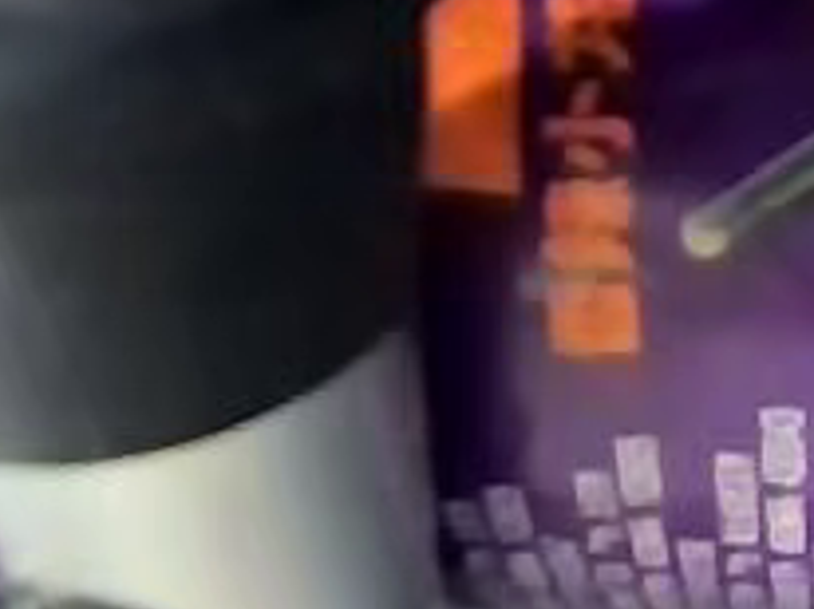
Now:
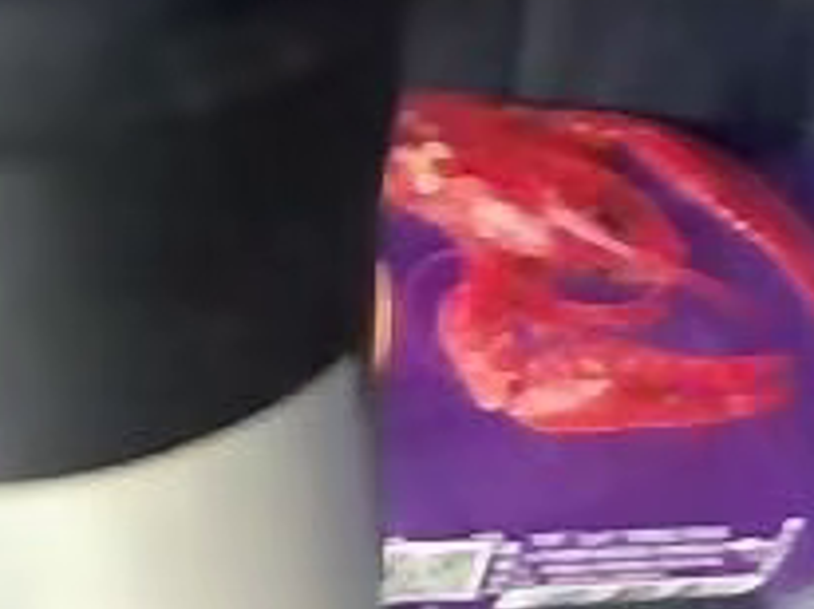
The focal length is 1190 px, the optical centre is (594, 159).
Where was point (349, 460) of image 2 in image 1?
on the gripper
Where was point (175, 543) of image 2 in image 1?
moved
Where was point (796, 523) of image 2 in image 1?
out of view
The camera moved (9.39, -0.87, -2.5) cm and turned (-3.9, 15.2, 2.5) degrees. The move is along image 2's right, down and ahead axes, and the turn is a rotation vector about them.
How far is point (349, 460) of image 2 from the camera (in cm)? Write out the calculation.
In image 1: it moves with the camera, so can't triangulate
Depth by eye ≈ 7.6 cm
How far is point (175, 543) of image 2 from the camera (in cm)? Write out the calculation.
In image 1: it moved, so can't triangulate
Depth by eye ≈ 6.9 cm
